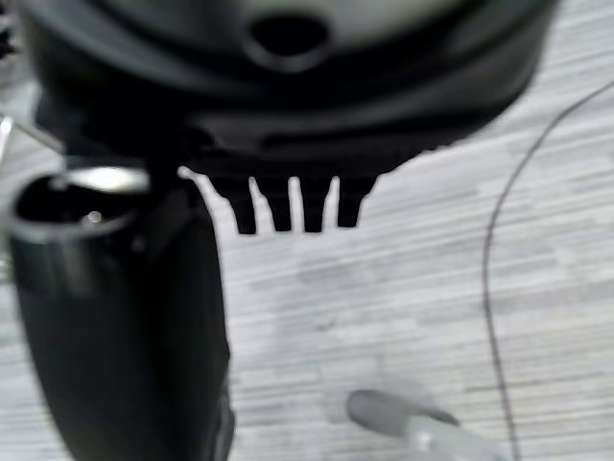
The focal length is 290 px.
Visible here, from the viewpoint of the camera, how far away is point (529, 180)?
0.607 m

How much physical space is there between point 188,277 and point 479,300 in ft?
2.047

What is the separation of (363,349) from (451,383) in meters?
0.167

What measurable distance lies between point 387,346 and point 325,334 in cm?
12.7

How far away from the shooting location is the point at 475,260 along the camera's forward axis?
58.5 cm

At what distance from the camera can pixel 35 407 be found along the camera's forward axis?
0.803 metres

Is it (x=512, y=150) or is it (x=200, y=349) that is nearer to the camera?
(x=200, y=349)

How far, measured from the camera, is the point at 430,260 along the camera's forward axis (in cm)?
60.5

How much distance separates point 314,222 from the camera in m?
0.188

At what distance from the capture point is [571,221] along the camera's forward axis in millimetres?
568

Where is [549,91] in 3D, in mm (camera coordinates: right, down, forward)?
(552, -339, 652)

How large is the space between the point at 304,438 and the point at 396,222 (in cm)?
48.5

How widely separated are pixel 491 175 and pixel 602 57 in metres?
0.399

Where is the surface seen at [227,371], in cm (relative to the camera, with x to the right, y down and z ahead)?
(-2.4, 4.0, 9.0)

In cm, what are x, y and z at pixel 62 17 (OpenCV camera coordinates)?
(-3.4, -3.2, 4.0)

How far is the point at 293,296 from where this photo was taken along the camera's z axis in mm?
669

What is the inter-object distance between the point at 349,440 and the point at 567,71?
3.061 feet

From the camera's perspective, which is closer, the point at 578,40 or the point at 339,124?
the point at 339,124

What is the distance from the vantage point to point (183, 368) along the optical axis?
0.066 metres

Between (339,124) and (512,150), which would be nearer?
(339,124)

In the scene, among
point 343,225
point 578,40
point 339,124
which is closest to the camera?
point 339,124

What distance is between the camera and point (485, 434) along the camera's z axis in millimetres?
500

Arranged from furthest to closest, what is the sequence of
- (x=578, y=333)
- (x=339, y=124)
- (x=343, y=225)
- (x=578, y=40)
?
1. (x=578, y=40)
2. (x=578, y=333)
3. (x=343, y=225)
4. (x=339, y=124)
